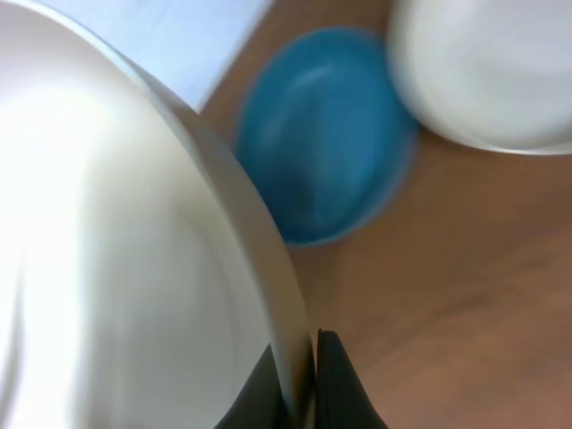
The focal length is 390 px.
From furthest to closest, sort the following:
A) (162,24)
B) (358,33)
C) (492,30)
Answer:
(162,24)
(358,33)
(492,30)

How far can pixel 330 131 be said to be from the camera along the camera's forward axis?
1.311ft

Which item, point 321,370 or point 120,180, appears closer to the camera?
point 321,370

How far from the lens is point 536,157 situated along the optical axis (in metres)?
0.28

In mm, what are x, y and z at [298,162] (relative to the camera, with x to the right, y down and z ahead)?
(14, -56, 420)

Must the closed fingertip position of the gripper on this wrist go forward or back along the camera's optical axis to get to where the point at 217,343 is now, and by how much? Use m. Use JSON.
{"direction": "forward", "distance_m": 0.042}

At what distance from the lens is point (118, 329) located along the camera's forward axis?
155mm

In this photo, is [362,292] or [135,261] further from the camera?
[362,292]

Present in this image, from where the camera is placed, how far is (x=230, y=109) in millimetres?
517

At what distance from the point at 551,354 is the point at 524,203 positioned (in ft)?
0.35

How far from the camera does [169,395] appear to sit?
0.481 feet

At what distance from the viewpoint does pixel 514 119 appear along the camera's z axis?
28.8 cm

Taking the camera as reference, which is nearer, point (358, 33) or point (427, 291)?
point (427, 291)

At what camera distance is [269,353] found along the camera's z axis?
0.270 ft

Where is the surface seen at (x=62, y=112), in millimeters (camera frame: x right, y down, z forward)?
(-81, -37, 141)

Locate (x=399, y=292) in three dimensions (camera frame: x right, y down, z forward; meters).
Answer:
(0.100, 0.069, 0.338)

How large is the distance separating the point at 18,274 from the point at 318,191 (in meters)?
0.28

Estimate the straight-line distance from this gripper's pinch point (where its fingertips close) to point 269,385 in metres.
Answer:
0.03

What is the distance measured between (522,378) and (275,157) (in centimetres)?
29.5

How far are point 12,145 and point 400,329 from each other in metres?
0.30

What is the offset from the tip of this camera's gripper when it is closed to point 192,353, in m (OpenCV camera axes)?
(-0.036, 0.016, 0.047)

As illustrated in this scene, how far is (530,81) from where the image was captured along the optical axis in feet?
0.93

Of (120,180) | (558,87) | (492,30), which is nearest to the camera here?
(120,180)

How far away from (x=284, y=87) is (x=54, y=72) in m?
0.30

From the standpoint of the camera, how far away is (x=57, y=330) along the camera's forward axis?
6.43 inches

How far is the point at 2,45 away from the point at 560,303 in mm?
335

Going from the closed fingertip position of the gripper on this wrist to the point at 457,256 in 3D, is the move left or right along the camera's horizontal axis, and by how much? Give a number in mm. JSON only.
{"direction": "right", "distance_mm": 137}
